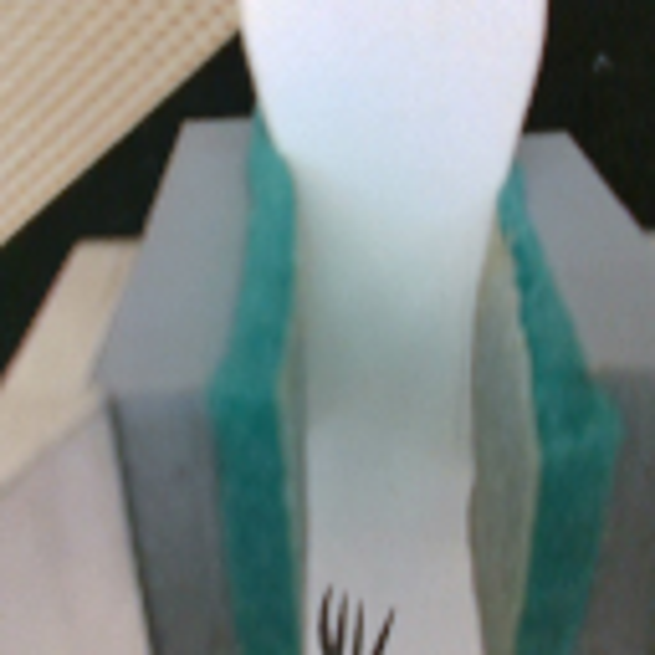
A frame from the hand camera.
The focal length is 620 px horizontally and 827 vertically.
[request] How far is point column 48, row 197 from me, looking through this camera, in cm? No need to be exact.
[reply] Point column 48, row 197 sits about 12 cm away.
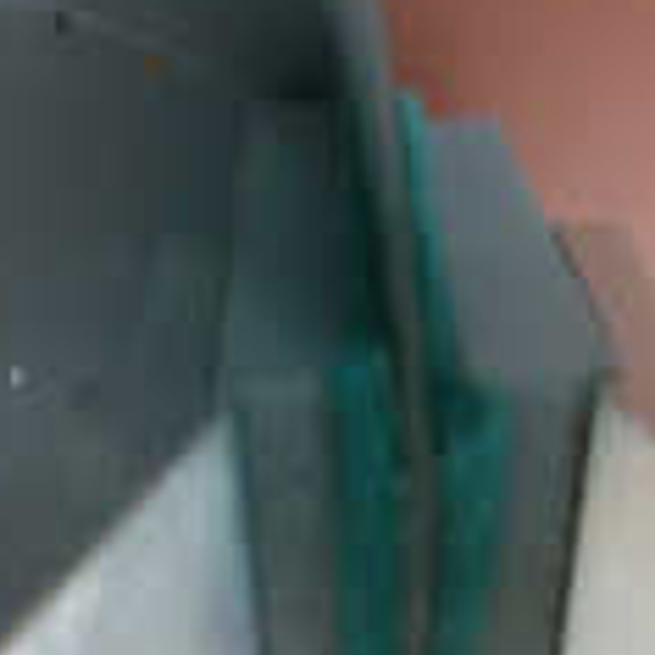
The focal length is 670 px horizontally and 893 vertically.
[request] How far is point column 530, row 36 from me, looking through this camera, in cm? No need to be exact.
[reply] Point column 530, row 36 sits about 12 cm away.
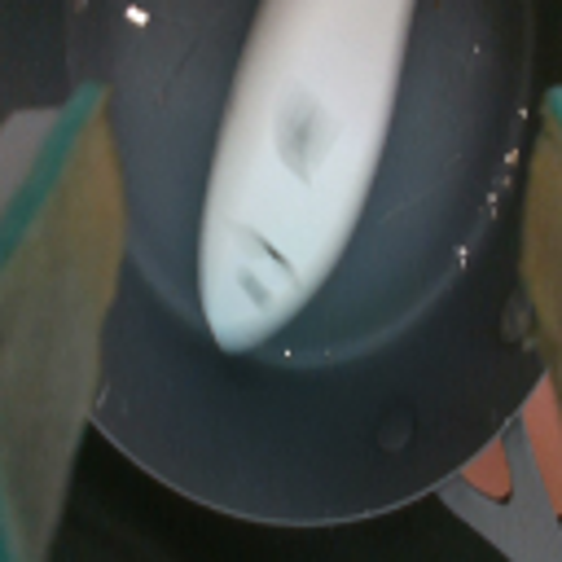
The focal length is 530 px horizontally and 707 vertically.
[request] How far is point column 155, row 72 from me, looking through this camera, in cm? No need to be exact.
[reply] Point column 155, row 72 sits about 17 cm away.
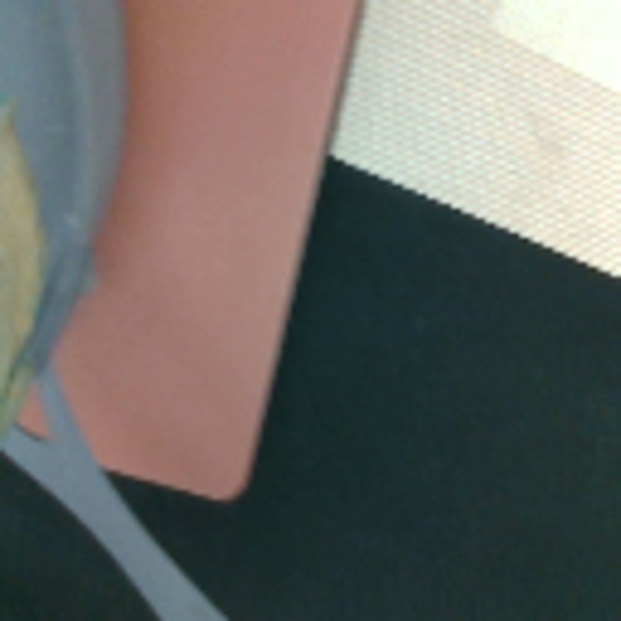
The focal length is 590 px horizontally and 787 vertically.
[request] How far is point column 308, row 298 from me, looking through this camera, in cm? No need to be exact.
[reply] Point column 308, row 298 sits about 23 cm away.
